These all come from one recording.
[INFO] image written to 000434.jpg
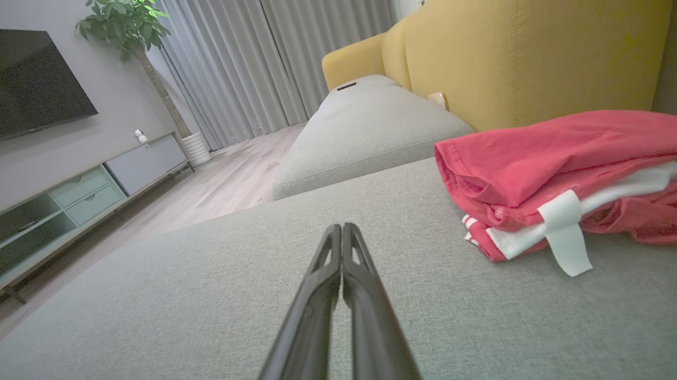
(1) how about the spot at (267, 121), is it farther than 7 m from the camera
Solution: No
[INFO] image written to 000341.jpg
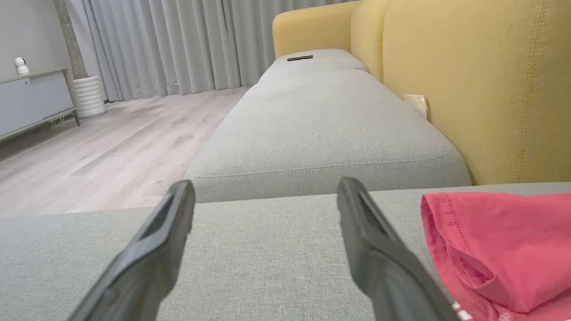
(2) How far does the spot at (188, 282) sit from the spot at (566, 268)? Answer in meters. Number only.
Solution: 0.27
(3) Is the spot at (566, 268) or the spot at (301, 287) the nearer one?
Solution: spot at (566, 268)
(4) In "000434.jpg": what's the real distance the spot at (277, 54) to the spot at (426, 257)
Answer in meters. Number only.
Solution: 3.82
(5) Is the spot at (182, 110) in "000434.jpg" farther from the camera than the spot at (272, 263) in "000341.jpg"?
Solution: Yes
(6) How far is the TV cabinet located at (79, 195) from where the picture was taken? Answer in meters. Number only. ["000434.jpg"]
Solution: 1.78
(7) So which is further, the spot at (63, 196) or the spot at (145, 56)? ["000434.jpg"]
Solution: spot at (145, 56)
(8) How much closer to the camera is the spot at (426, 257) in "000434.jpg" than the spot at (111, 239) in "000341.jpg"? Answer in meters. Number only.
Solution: 0.18
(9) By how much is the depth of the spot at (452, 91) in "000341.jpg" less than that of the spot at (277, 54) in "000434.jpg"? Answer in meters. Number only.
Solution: 2.71
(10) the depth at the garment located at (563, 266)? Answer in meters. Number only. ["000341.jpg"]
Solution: 0.21
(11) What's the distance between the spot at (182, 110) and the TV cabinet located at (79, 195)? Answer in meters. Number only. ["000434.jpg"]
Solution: 2.20
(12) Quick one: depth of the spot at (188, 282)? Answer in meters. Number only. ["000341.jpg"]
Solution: 0.31
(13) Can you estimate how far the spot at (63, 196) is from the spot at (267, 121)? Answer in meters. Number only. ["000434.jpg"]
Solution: 2.53
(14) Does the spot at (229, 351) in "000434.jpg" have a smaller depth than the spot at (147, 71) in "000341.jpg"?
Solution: Yes
